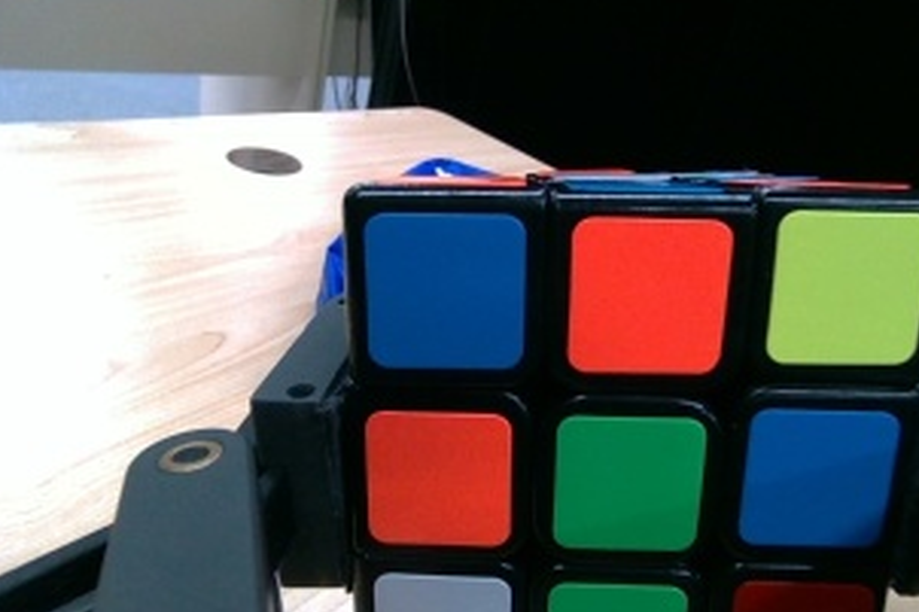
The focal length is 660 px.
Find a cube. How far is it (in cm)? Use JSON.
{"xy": [634, 443], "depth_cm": 7.4}
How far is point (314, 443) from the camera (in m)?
0.074
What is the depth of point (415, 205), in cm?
7.0
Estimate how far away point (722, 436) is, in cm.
7.4
